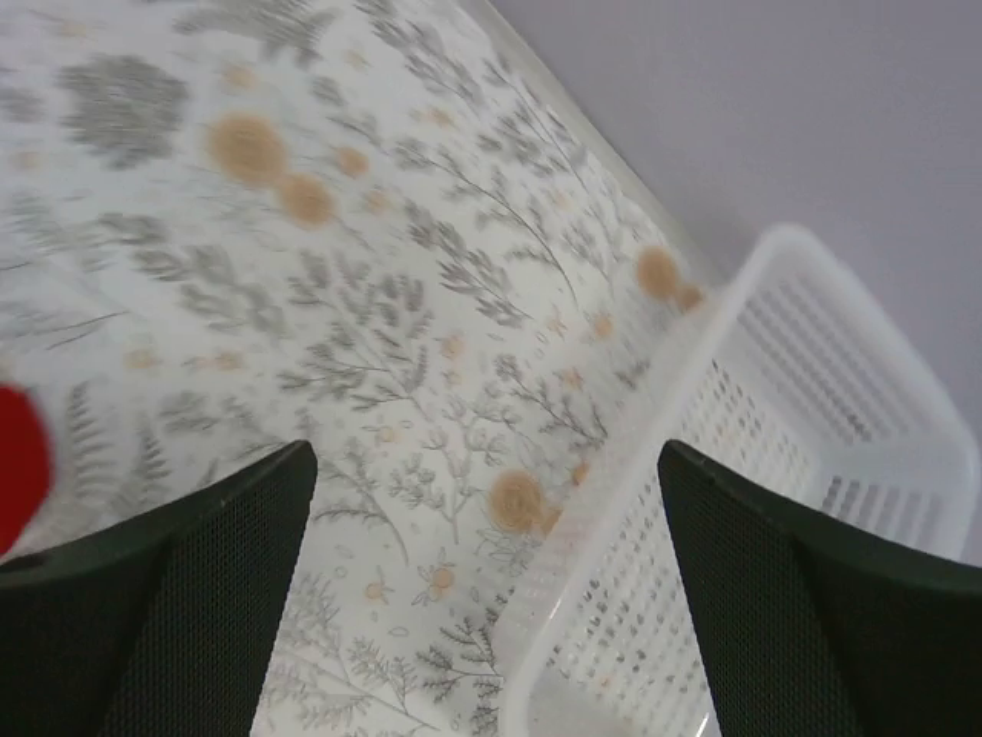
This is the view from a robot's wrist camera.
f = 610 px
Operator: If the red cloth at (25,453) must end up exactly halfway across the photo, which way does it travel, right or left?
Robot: Right
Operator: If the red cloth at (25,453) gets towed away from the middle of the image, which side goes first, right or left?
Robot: Left
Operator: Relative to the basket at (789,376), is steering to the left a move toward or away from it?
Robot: Away from
